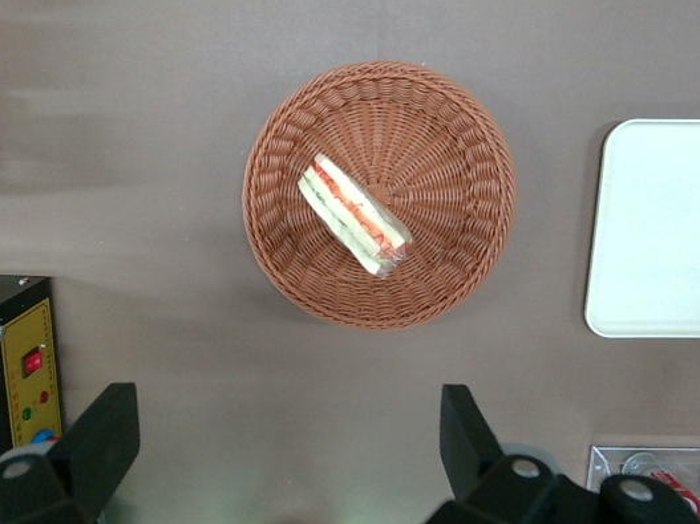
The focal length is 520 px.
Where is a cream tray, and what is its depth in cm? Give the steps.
Location: (672, 227)
Edge pixels: (668, 120), (668, 337)
Apparent size = 337 - 120 = 217 px
Real size ~ 26.8 cm
Distance from the camera = focal length * real size / apparent size = 520 * 26.8 / 217 = 64.2 cm
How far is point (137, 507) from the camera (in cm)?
70.2
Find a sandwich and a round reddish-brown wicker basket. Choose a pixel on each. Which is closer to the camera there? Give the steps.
Sandwich: pixel (355, 218), depth ~ 51.6 cm
Round reddish-brown wicker basket: pixel (448, 153), depth ~ 58.3 cm
Compare the depths: 51.6 < 58.3
Closer: sandwich
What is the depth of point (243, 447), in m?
0.682
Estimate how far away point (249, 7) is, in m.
0.567
